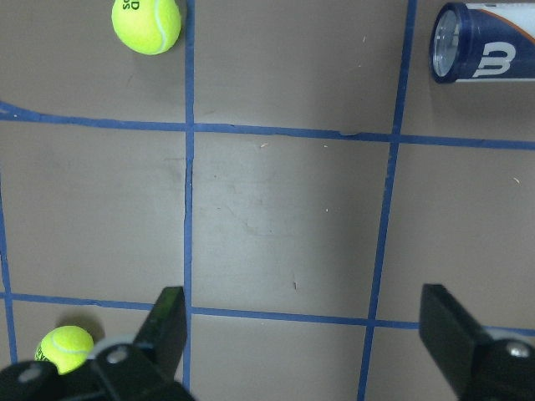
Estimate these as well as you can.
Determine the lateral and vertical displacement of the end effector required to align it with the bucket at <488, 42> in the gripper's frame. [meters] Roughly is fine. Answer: Move the gripper 0.18 meters to the right and 0.14 meters up.
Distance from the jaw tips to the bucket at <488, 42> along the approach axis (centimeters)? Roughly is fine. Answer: Approx. 24 centimeters.
